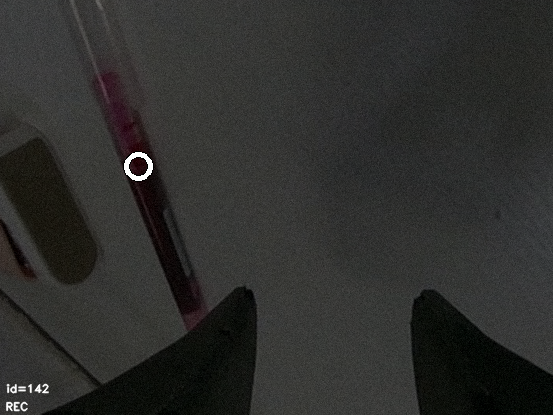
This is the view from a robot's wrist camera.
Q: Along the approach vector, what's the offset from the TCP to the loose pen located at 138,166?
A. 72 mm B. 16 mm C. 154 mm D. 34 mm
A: A. 72 mm
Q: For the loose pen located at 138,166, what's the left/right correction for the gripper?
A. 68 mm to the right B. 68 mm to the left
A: B. 68 mm to the left
